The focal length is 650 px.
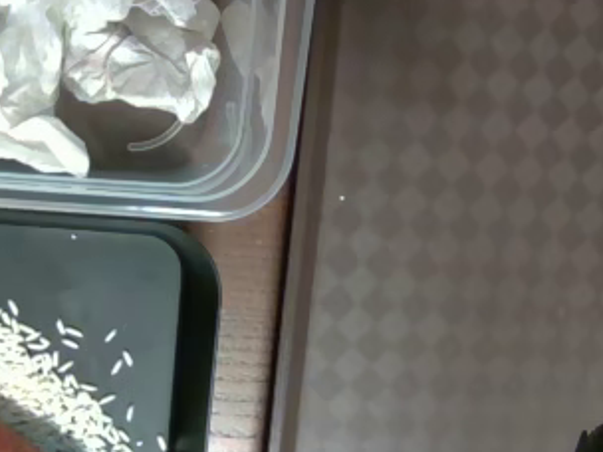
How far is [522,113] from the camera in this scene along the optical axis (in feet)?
0.927

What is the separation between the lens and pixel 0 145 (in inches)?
7.15

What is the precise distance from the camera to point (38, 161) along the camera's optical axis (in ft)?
0.593

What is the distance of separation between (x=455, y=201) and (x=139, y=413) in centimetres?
15.7

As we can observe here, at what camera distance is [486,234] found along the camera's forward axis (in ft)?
0.933

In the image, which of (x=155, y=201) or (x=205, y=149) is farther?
(x=205, y=149)

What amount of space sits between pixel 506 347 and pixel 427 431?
5.1 cm

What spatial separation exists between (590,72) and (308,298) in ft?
0.520

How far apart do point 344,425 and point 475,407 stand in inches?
2.42

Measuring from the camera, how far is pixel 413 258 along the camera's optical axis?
27.6 cm

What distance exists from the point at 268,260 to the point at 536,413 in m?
0.147

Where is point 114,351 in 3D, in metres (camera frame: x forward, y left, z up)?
(0.247, 0.073, -0.049)

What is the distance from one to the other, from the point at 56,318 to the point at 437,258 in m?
0.158

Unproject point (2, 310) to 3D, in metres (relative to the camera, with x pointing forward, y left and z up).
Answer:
(0.235, 0.112, -0.032)

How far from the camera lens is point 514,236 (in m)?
0.288

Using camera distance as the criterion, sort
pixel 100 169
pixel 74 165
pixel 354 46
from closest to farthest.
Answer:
pixel 74 165, pixel 100 169, pixel 354 46

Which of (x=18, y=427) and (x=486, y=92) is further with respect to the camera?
(x=486, y=92)

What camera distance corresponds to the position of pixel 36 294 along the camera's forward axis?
238 mm

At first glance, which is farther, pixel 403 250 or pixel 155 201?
pixel 403 250

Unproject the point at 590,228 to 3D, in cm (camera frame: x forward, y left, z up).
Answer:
(29.8, -13.0, -0.1)

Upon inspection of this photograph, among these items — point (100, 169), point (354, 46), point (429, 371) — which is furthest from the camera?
point (429, 371)

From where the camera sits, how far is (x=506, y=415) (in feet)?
0.973

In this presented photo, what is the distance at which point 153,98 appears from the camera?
0.632 ft
